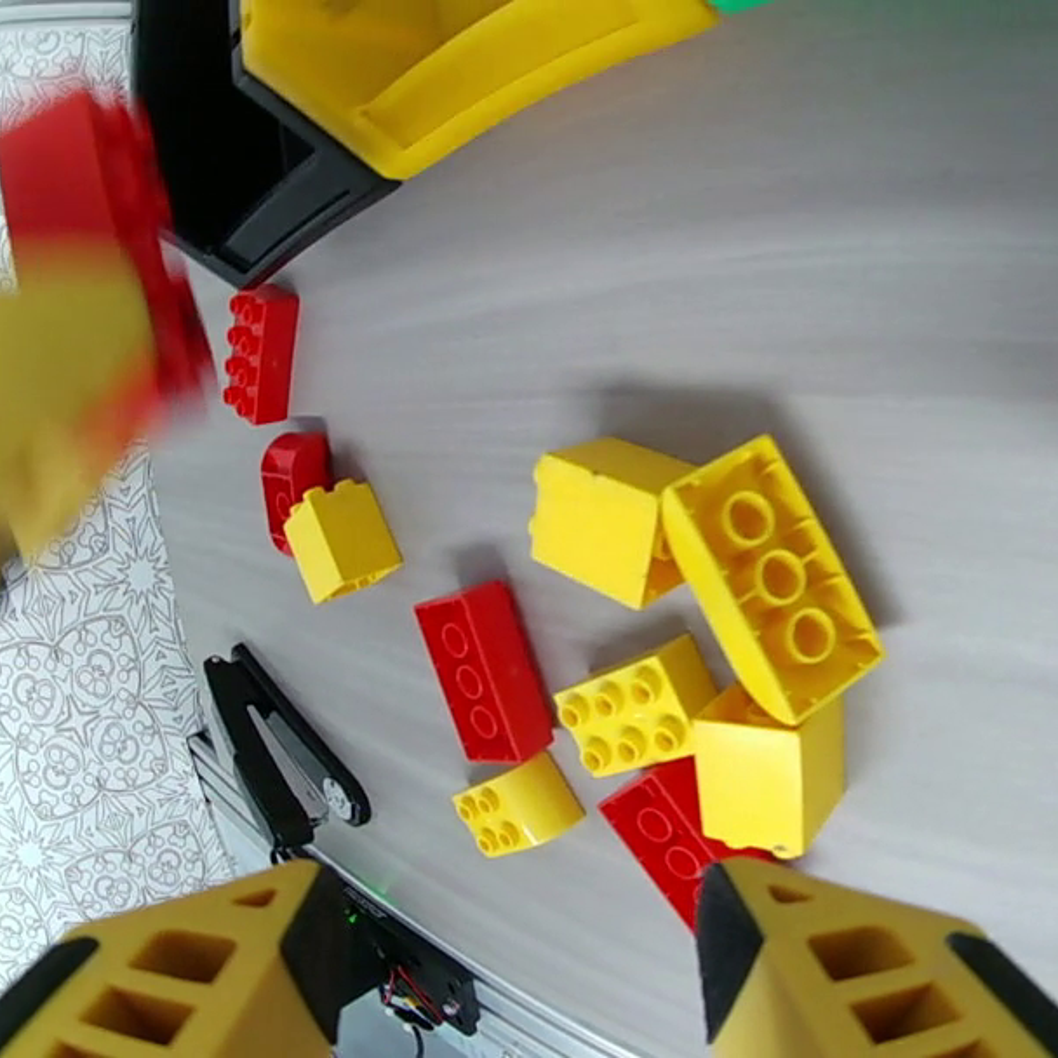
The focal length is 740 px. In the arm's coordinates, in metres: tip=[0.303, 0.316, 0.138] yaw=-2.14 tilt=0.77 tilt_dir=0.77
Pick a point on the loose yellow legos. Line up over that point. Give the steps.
Loose yellow legos: at (750, 625)
Where the gripper would land: (858, 629)
Error right in the image ≈ -0.023 m
Error up in the image ≈ -0.001 m
Image right, in the arm's axes = (cos(yaw), sin(yaw)) = (cos(-2.14), sin(-2.14)) = (-0.539, -0.842)
Image up, in the arm's axes = (-sin(yaw), cos(yaw)) = (0.842, -0.539)
Move = error right · image right + error up · image up = -0.023 · (-0.539, -0.842) + (-0.001) · (0.842, -0.539) = (0.012, 0.020) m
Goal = tip + move = (0.303, 0.316) + (0.012, 0.020) = (0.315, 0.336) m
Length of the move = √(0.012² + 0.020²) = 0.023 m
Lined up before the move (within 0.02 m)? 0.023 ≥ 0.02, so no
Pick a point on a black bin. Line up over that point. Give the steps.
Black bin: at (218, 159)
Where the gripper would land: (858, 629)
Error right in the image ≈ -0.267 m
Error up in the image ≈ 0.151 m
Image right, in the arm's axes = (cos(yaw), sin(yaw)) = (cos(-2.14), sin(-2.14)) = (-0.539, -0.842)
Image up, in the arm's axes = (-sin(yaw), cos(yaw)) = (0.842, -0.539)
Move = error right · image right + error up · image up = -0.267 · (-0.539, -0.842) + 0.151 · (0.842, -0.539) = (0.271, 0.143) m
Goal = tip + move = (0.303, 0.316) + (0.271, 0.143) = (0.574, 0.459) m
Length of the move = √(0.271² + 0.143²) = 0.306 m
Lined up before the move (within 0.02 m)? 0.306 ≥ 0.02, so no
